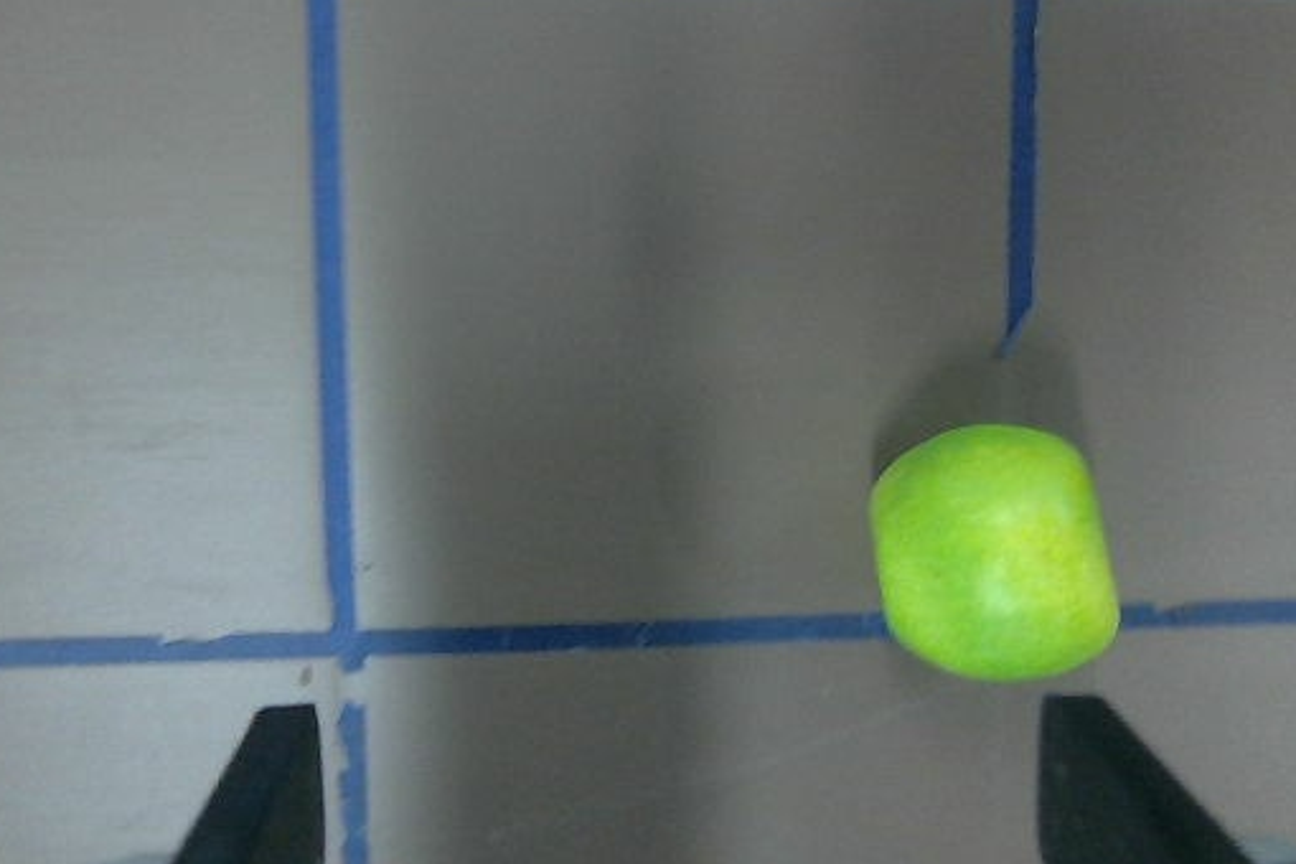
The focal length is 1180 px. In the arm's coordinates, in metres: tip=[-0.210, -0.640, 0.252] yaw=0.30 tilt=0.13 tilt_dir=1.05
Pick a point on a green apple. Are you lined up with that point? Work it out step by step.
Green apple: pixel (989, 532)
Where the gripper would land: (555, 449)
Gap right in the picture ~ 0.130 m
Gap up in the picture ~ -0.022 m
Picture right, in the arm's axes = (cos(yaw), sin(yaw)) = (cos(0.30), sin(0.30)) = (0.955, 0.296)
Picture up, in the arm's axes = (-sin(yaw), cos(yaw)) = (-0.296, 0.955)
Move = gap right * picture right + gap up * picture up = 0.130 * (0.955, 0.296) + (-0.022) * (-0.296, 0.955) = (0.131, 0.017) m
New position = tip + move = (-0.210, -0.640) + (0.131, 0.017) = (-0.079, -0.623) m
Distance to move = sqrt(0.131**2 + 0.017**2) = 0.132 m
Lined up (within 0.02 m)? 0.132 >= 0.02, so no
